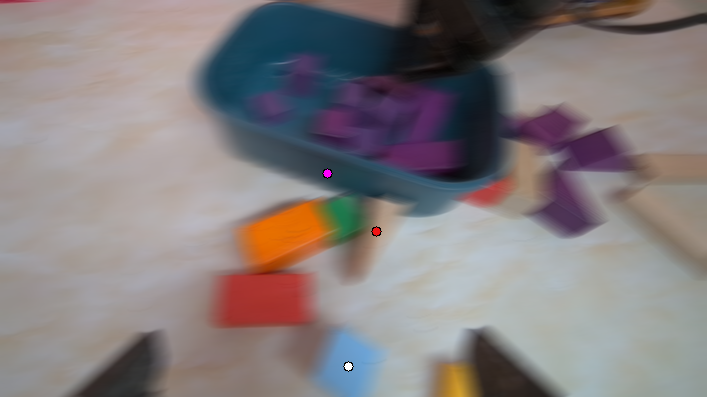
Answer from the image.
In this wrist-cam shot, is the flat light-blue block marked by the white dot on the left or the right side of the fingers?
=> Right.
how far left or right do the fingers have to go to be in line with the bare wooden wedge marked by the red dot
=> 48 millimeters right.
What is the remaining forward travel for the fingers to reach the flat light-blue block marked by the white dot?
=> Roughly 43 millimeters.
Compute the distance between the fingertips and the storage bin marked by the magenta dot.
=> Roughly 152 millimeters.
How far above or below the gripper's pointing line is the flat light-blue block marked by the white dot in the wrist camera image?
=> 80 millimeters down.
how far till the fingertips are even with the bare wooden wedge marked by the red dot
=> Roughly 112 millimeters.
